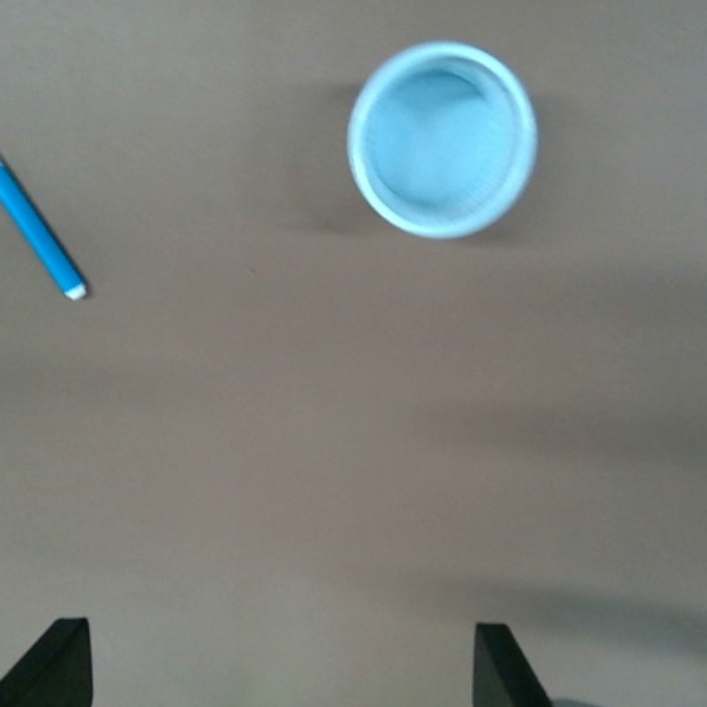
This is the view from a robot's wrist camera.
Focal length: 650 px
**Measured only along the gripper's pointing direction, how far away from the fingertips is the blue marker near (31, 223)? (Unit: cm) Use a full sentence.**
For the fingertips to be even with the blue marker near (31, 223), the arm must advance 30.7 cm.

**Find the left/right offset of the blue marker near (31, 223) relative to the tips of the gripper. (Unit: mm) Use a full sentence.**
The off-center distance of the blue marker near (31, 223) from the gripper centerline is 195 mm to the left.

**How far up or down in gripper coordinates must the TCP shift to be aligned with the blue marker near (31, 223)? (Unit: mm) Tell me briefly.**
You'd move 149 mm up.

